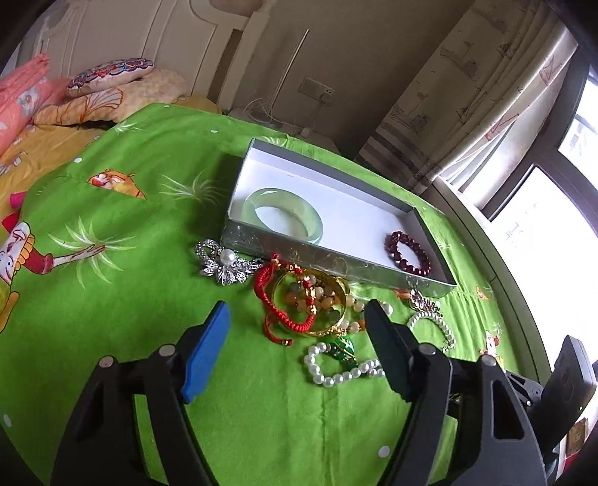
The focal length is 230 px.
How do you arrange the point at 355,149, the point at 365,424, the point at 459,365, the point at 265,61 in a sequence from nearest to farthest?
1. the point at 459,365
2. the point at 365,424
3. the point at 265,61
4. the point at 355,149

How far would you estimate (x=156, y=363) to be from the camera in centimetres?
6.2

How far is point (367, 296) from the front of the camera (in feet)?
0.702

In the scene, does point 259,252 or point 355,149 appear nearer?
point 259,252

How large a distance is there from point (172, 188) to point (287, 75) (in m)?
0.938

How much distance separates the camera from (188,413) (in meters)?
0.091

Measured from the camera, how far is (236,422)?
0.099 metres

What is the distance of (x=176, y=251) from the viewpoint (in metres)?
0.156

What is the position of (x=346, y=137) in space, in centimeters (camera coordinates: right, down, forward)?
(24.2, -55.5, 106.4)

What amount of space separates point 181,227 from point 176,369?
5.21 inches

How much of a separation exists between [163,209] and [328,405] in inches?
7.86

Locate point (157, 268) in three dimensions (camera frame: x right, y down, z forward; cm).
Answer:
(-9.9, 1.5, 14.0)

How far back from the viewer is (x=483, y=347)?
0.801ft

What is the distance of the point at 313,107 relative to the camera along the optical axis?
0.940 metres

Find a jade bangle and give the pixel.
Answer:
(286,215)

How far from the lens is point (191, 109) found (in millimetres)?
338

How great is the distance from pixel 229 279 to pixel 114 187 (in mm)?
147

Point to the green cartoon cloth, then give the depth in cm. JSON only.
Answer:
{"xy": [112, 243], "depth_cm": 13.1}

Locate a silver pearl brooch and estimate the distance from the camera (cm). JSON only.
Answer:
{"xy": [226, 262], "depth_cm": 15.9}

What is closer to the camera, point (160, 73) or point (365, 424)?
point (365, 424)
